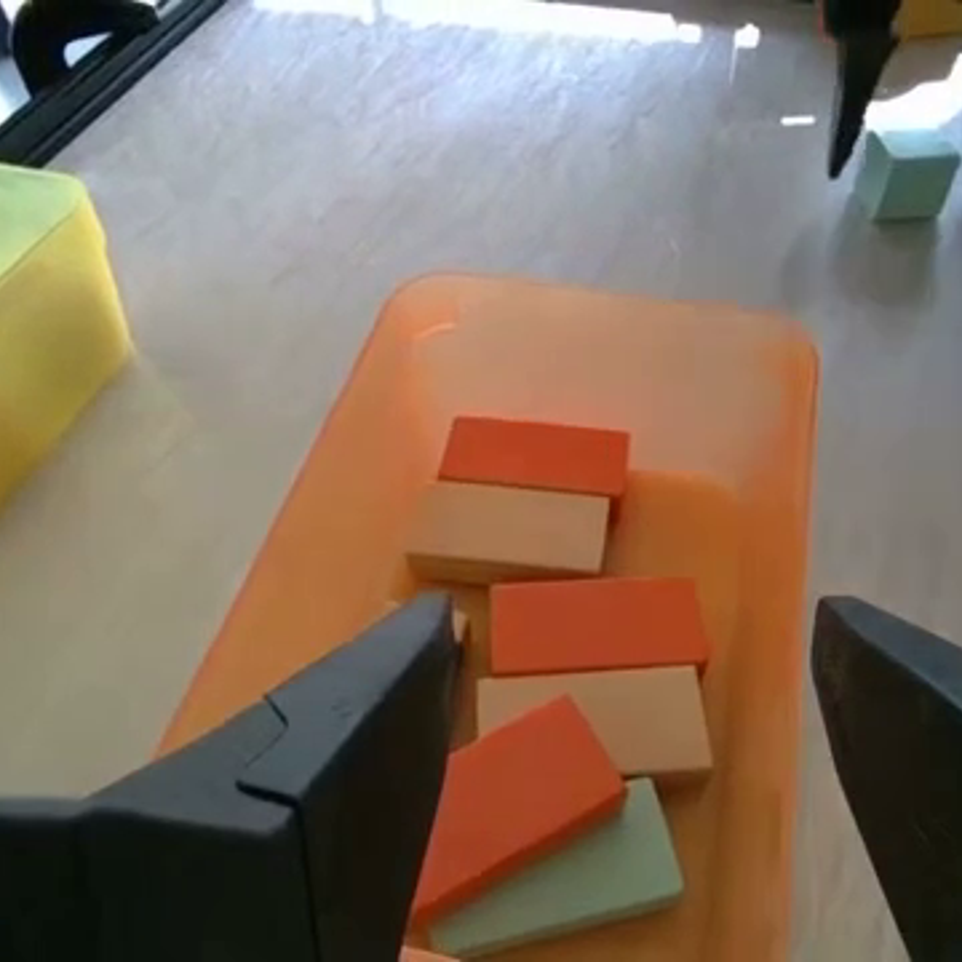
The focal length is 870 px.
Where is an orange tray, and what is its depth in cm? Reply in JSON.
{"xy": [693, 375], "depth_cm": 26.7}
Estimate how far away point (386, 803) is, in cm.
7.9
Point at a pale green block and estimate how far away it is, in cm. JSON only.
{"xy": [907, 172], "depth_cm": 37.0}
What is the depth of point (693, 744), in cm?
22.2
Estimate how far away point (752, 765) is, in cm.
22.8
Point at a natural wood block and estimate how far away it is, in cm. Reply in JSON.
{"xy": [490, 533], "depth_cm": 26.2}
